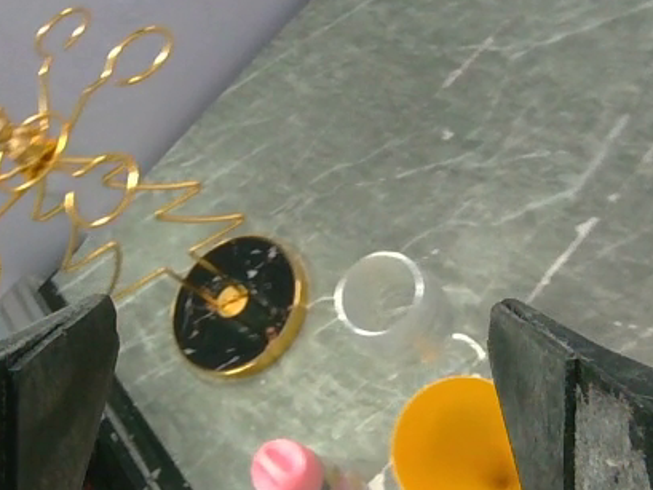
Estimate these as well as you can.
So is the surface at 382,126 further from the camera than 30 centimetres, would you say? Yes
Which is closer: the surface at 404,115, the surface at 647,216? surface at 647,216
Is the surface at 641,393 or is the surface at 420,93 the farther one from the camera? surface at 420,93
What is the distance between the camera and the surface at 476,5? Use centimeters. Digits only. 72.2
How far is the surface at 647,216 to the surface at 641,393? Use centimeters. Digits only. 50.1
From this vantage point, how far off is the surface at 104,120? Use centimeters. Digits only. 80.0
